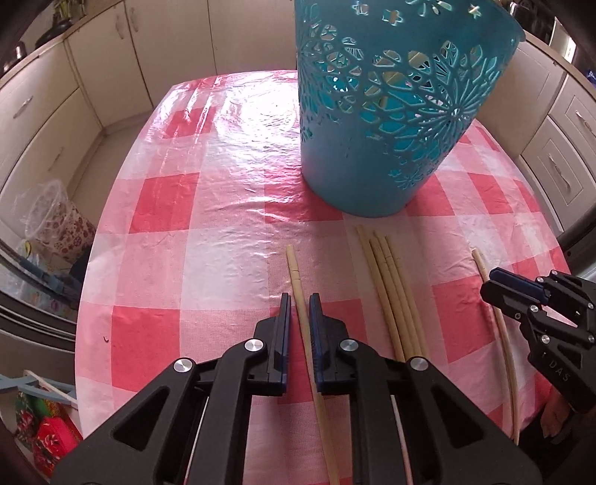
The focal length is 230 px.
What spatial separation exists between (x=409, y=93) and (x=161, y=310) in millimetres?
172

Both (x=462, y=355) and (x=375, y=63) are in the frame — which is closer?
(x=375, y=63)

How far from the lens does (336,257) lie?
0.146 metres

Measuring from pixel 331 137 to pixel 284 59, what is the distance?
1037mm

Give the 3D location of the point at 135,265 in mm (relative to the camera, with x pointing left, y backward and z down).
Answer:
(114, -132, 16)

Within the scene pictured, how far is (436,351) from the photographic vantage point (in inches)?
4.55

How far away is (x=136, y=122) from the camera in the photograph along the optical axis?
0.911m

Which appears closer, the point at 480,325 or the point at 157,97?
the point at 480,325

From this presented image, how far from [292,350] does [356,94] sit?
13.2 cm

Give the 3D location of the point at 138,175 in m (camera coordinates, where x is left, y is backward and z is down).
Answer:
(0.145, -0.168, -0.061)

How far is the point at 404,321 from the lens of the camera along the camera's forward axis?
4.96 inches

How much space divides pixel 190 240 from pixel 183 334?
0.063m

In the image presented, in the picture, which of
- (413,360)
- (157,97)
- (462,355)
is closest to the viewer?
(413,360)

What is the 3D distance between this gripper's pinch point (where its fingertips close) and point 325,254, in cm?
3.6

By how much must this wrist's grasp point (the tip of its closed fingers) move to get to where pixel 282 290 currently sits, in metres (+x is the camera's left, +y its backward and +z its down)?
(0.008, -0.003, -0.007)

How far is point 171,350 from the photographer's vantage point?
0.110m

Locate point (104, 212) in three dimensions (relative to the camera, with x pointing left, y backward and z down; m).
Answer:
(0.167, -0.146, -0.026)

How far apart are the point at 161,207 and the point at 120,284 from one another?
6.7 centimetres

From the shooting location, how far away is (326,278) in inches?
5.46

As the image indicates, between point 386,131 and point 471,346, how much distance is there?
0.152 meters

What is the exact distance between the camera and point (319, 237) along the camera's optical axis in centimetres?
15.2

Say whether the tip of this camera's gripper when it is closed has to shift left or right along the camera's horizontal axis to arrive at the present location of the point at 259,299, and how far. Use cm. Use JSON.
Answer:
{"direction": "left", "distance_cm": 2.2}

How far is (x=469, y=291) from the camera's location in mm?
135

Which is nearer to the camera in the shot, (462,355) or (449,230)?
(462,355)

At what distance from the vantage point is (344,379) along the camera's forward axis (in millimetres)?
63

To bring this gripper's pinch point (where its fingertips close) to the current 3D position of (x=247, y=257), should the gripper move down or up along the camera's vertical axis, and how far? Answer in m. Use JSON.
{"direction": "up", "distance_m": 0.025}

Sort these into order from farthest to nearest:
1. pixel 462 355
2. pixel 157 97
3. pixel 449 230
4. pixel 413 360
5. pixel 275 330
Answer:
pixel 157 97
pixel 449 230
pixel 462 355
pixel 275 330
pixel 413 360
